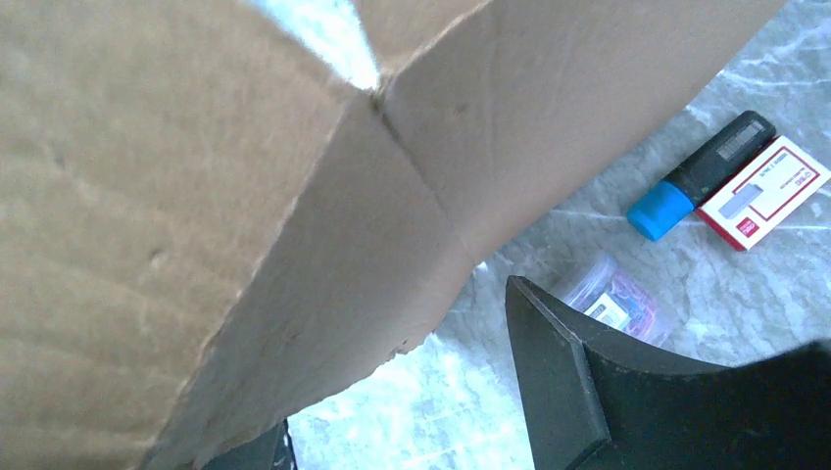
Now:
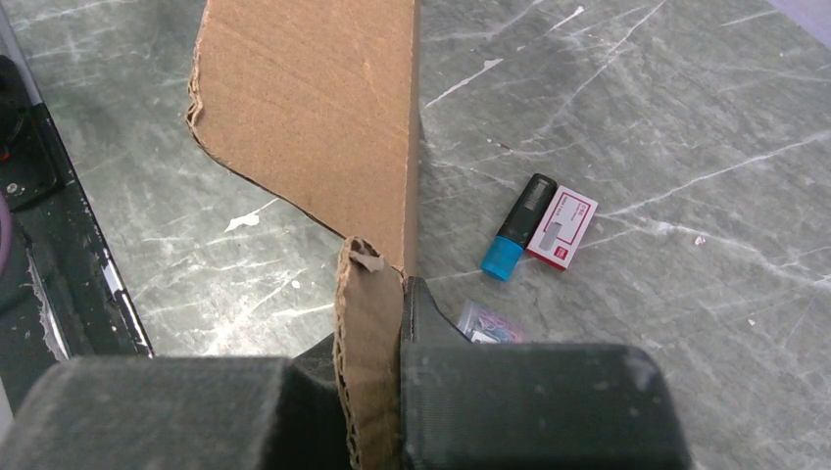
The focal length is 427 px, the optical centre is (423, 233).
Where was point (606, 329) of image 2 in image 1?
[770, 341]
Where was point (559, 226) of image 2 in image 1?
[757, 191]
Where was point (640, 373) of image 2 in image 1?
on the gripper
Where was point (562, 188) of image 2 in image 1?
[783, 140]
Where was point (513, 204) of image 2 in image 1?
[699, 145]
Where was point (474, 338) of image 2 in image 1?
[599, 302]
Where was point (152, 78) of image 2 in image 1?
out of view
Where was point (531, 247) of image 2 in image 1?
[707, 208]
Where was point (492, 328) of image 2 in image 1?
[624, 296]
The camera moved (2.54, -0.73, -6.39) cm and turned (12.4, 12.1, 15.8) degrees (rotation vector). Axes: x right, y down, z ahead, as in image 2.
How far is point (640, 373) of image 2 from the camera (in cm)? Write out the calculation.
Match in image 1: it moves with the camera, so can't triangulate
Estimated depth: about 3.3 cm
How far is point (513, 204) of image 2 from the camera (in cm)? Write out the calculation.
Match in image 1: (699, 145)
Lens distortion: small
With the camera's turn undone = (699, 145) rotated by (-12.4, -12.1, -15.8) degrees = (562, 191)
Disparity in x = 562 - 513 = 49 px
Pixels from centre = 562 - 423 = 139 px
Depth = (focal length * move right - pixels from centre * move ahead) / disparity = (427 * 2.54 - 139 * (-6.39)) / 49 = (1084.58 - (-888.21)) / 49 = 1972.79 / 49 = 40.3 cm
